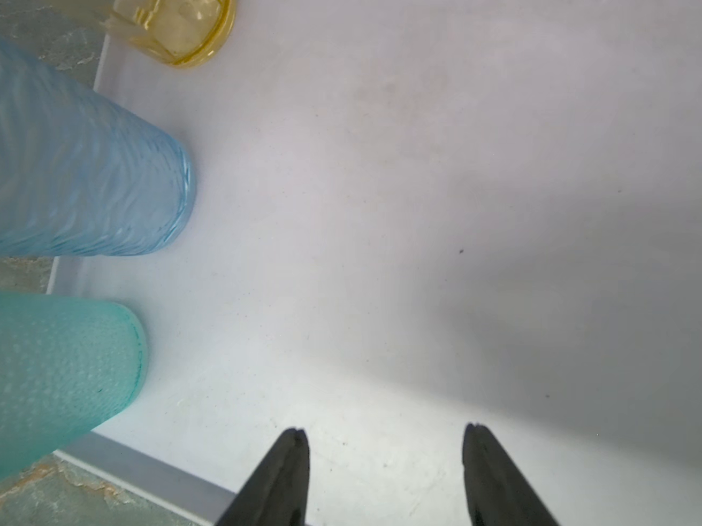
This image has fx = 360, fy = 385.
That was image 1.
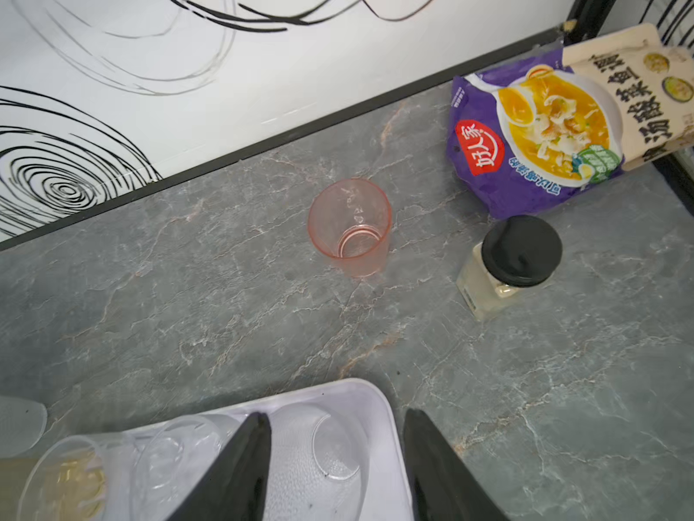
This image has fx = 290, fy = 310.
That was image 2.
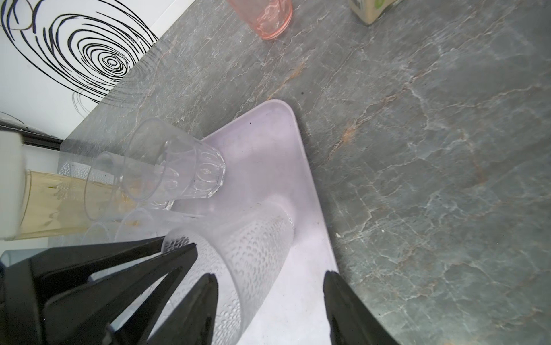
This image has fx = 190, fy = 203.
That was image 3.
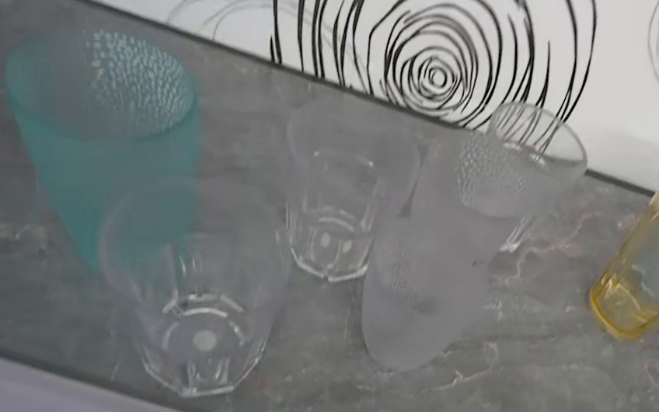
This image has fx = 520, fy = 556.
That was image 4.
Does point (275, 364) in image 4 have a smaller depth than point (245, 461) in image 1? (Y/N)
N
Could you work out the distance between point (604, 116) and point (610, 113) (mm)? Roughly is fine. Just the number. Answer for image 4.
7
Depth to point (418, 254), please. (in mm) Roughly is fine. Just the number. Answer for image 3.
151
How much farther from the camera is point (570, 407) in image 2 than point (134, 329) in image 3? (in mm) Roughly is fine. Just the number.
122
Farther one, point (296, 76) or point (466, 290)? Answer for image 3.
point (296, 76)
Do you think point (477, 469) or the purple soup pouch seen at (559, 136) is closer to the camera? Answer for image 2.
point (477, 469)
